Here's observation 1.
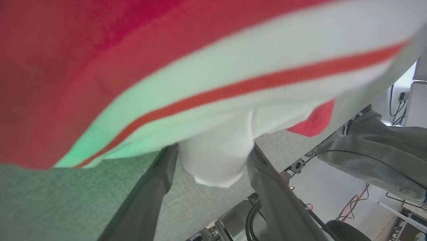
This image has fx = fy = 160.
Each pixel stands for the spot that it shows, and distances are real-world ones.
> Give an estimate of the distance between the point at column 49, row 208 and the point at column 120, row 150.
0.059 m
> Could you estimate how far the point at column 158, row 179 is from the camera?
0.072 m
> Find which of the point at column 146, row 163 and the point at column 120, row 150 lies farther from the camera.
The point at column 146, row 163
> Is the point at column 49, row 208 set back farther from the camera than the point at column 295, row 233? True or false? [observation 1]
True
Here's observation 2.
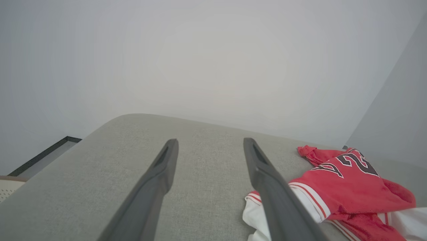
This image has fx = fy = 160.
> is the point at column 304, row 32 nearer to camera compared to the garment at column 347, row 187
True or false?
False
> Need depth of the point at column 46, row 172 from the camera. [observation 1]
0.076 m
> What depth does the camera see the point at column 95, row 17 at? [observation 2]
0.574 m
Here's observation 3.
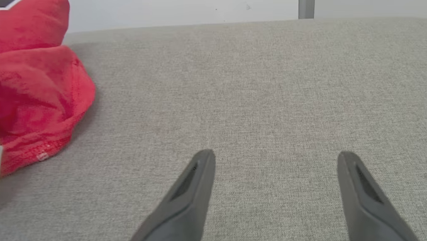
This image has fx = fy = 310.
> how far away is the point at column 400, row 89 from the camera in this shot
0.251 m
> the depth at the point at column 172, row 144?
0.231 m
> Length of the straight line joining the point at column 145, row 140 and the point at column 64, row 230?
0.074 m
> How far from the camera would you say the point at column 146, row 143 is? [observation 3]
0.236 m
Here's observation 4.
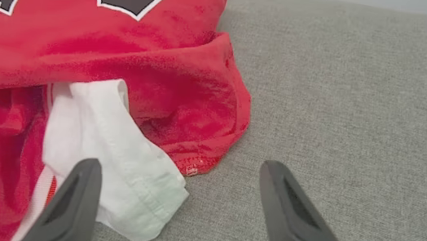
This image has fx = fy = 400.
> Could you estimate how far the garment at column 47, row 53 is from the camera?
0.208 m
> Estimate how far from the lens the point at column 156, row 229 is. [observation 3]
0.080 m
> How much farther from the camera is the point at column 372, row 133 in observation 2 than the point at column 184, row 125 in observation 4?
0.487 m
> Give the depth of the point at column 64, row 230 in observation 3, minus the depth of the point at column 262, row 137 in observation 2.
-0.274 m
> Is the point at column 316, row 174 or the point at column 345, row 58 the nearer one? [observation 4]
The point at column 316, row 174
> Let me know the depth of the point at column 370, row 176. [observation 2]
0.287 m
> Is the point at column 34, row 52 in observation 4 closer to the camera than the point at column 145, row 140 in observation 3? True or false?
True
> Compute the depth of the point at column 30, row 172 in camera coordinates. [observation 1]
0.073 m
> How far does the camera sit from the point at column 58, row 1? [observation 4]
0.243 m
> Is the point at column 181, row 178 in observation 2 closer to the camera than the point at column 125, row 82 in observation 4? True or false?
False
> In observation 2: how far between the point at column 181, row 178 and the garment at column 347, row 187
0.277 m
